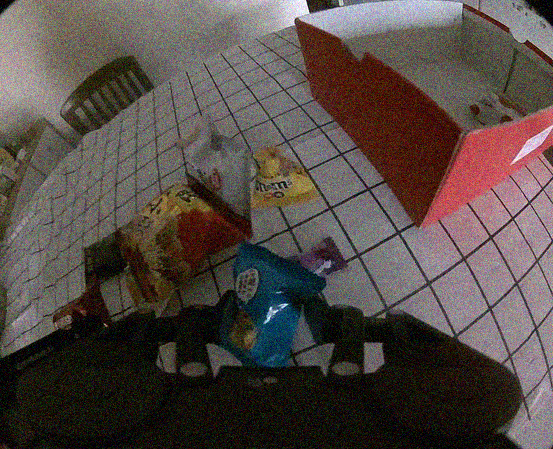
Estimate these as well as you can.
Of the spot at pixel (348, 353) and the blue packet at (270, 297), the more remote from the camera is the blue packet at (270, 297).
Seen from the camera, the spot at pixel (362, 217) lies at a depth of 20.0 centimetres.
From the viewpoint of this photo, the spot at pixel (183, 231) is 18.2 centimetres away.
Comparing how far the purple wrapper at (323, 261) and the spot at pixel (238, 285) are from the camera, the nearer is the spot at pixel (238, 285).
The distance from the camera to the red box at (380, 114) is 15.7 centimetres.
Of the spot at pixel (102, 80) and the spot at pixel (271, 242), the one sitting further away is the spot at pixel (102, 80).
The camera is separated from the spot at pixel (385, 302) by 16.8 centimetres.
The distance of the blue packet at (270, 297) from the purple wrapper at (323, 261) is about 7.6 centimetres.
